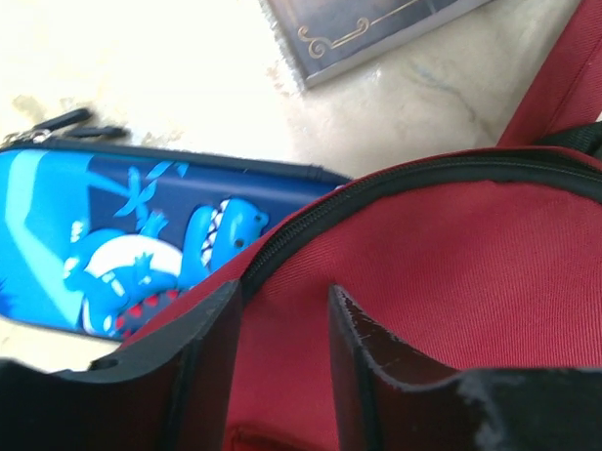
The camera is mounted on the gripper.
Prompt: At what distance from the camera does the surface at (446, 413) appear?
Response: 1.4 inches

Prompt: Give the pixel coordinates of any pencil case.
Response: (114, 238)

